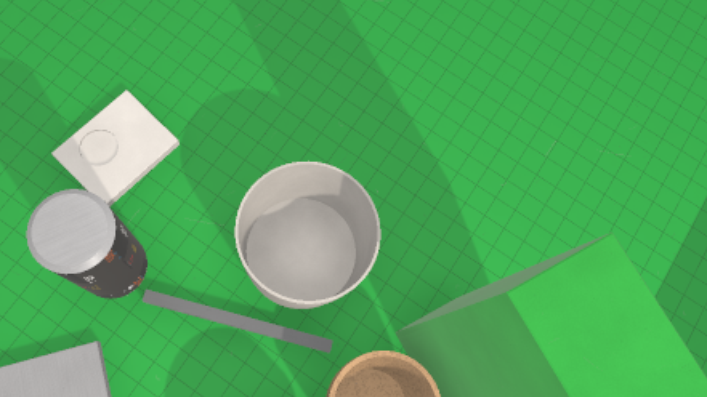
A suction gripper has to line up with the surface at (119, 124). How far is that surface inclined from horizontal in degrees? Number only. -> 1
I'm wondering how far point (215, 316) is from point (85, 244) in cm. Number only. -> 14.3
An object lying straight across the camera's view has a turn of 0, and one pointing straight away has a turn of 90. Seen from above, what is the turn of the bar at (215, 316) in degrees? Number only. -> 14
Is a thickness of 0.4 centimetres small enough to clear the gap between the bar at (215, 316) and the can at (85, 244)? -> yes
